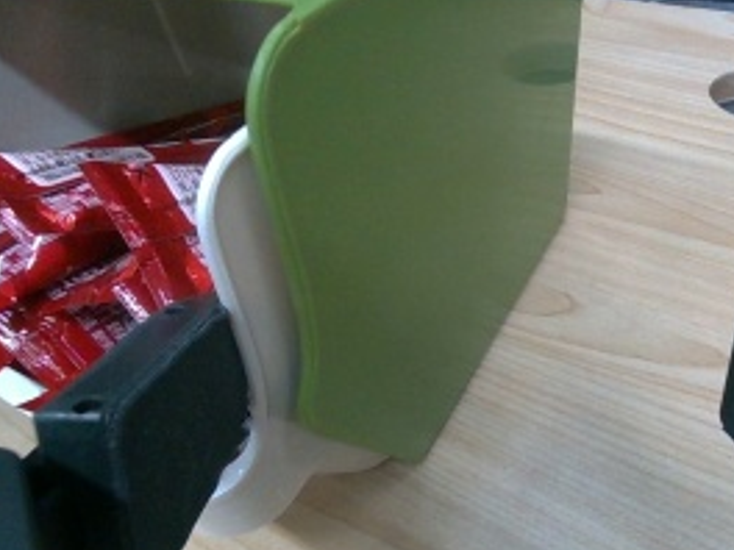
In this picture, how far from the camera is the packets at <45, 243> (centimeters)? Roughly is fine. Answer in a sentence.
The packets at <45, 243> lies at roughly 15 centimeters from the camera.
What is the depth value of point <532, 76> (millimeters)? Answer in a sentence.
The depth of point <532, 76> is 159 millimeters.
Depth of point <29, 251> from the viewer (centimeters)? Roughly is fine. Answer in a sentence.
The distance between the lens and point <29, 251> is 15 centimeters.
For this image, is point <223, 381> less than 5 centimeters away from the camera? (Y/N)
N.
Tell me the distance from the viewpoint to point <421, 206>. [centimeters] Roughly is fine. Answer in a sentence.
The depth of point <421, 206> is 12 centimeters.
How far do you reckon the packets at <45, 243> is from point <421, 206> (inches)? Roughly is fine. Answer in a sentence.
In the real scene, the packets at <45, 243> and point <421, 206> are separated by 4 inches, point to point.
